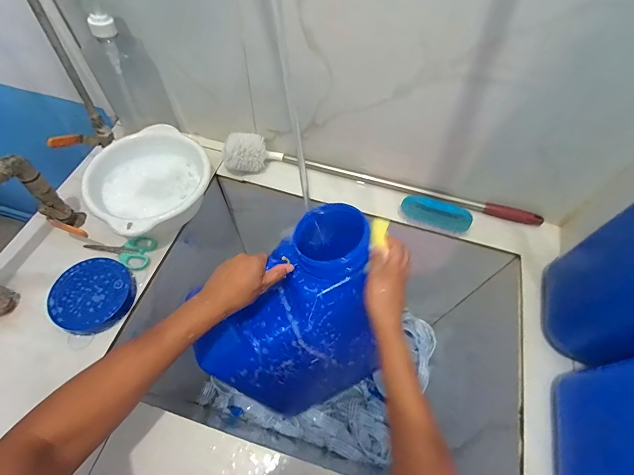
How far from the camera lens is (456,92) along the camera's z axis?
19.62 inches

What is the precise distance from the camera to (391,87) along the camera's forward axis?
1.740 ft

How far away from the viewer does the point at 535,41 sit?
0.417 meters

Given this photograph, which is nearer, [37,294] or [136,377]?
[136,377]

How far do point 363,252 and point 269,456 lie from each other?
0.296 meters

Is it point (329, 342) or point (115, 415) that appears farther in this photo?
point (329, 342)

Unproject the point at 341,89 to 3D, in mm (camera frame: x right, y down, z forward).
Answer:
(39, -236, 549)

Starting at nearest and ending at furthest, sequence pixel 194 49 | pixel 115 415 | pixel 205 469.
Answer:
pixel 115 415, pixel 205 469, pixel 194 49

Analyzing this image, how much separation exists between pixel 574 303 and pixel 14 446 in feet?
2.115

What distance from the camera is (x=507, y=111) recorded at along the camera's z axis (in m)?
0.503

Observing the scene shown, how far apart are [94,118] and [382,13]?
48.9 cm

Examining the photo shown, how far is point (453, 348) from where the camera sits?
2.817 feet

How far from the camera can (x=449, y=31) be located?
440mm

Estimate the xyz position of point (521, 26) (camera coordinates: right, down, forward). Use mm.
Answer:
(237, -245, 408)

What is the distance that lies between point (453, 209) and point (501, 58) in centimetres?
24.1

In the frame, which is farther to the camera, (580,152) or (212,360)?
(580,152)

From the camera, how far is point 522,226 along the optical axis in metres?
0.638

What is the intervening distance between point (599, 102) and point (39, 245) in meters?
0.913

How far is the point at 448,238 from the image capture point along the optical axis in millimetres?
629

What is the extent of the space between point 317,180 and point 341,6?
28.5cm

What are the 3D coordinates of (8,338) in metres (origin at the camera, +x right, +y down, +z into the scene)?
(-0.465, 0.153, 0.495)

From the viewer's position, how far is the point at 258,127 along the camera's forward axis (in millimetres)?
651

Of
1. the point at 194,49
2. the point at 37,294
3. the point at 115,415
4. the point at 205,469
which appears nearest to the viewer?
the point at 115,415
